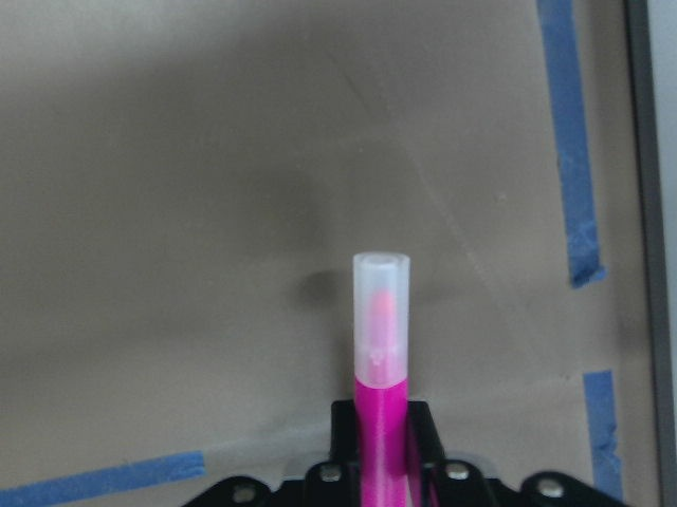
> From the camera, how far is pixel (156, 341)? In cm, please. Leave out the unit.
15.8
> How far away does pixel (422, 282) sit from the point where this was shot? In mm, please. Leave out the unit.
157
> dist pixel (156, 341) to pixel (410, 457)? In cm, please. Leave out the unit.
8.7
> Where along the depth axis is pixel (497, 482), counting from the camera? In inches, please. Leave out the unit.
4.6
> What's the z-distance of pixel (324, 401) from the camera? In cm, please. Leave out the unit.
16.4
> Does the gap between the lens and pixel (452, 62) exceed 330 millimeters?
no
